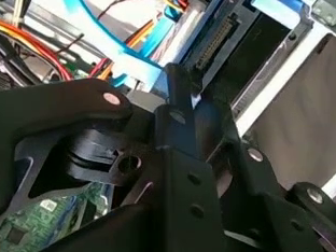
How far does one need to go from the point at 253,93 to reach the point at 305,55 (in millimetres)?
24

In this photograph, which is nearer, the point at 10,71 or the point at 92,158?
the point at 92,158

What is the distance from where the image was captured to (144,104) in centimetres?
12.3

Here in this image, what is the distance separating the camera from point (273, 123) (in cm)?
30.4

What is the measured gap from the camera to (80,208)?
345 mm

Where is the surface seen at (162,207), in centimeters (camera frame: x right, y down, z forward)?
(-0.1, 1.6, 8.2)

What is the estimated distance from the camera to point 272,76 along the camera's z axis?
0.161 m

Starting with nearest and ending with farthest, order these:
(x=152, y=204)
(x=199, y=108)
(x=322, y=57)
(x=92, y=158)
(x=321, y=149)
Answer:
(x=152, y=204) → (x=92, y=158) → (x=199, y=108) → (x=321, y=149) → (x=322, y=57)

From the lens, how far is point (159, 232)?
0.078 meters

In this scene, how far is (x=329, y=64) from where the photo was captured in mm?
264

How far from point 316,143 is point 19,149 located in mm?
181

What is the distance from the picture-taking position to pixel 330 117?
227mm

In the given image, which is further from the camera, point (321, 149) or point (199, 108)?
point (321, 149)

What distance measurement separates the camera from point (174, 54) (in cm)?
16.5

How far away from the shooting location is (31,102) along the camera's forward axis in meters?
0.094

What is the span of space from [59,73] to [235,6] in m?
0.130

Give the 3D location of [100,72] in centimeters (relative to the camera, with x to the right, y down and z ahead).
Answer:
(-4.0, -3.2, 25.5)

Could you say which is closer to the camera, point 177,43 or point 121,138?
point 121,138

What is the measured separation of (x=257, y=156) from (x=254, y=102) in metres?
0.046

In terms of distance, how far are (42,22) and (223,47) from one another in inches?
7.92

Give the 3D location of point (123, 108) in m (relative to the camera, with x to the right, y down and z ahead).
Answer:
(-0.012, -0.005, 0.111)

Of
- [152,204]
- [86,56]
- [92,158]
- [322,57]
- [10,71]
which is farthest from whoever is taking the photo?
[86,56]
